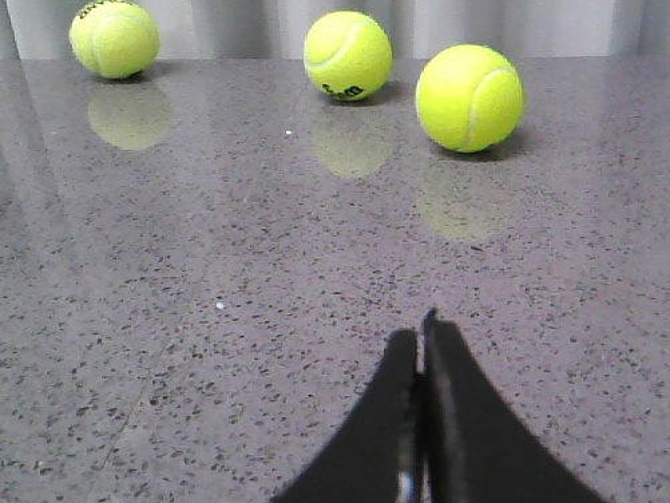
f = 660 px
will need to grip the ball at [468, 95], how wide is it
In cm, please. 6.6
